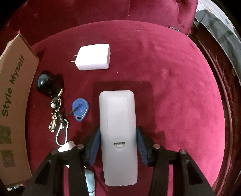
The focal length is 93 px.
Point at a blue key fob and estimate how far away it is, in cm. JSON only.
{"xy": [80, 109], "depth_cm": 12.4}
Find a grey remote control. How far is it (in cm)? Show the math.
Location: (117, 108)
Opposite edges: (100, 139), (136, 137)
Size in pixels = sqrt((136 - 100)^2 + (139 - 137)^2) = 36 px
Real size: about 4.2 cm
Distance from the camera = focal length * real size / size in pixels = 93 * 4.2 / 36 = 10.9 cm
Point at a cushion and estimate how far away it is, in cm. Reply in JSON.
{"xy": [173, 90], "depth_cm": 13.5}
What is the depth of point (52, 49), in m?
0.170
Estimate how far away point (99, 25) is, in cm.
19.6
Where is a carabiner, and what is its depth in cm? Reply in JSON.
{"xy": [62, 134], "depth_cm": 11.8}
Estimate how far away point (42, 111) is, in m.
0.126
